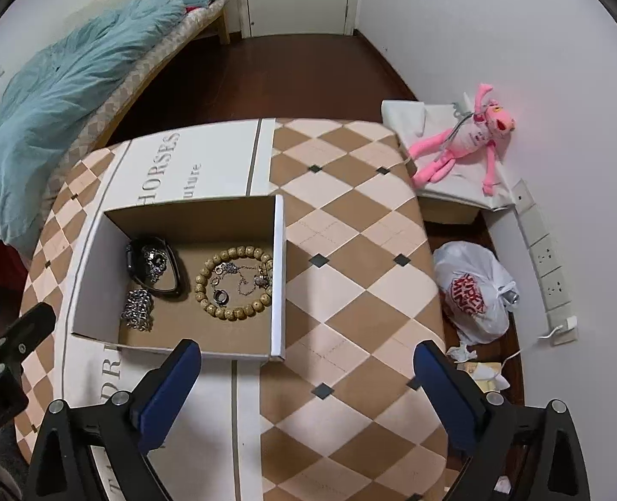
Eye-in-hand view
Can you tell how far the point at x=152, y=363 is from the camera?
201 mm
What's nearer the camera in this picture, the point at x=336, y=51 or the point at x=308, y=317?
The point at x=308, y=317
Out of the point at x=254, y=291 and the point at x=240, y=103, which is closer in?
The point at x=254, y=291
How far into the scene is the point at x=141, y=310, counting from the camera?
216 mm
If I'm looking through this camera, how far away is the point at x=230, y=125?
350 mm
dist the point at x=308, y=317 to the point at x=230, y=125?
299 mm
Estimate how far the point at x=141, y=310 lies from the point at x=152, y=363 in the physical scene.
53 mm
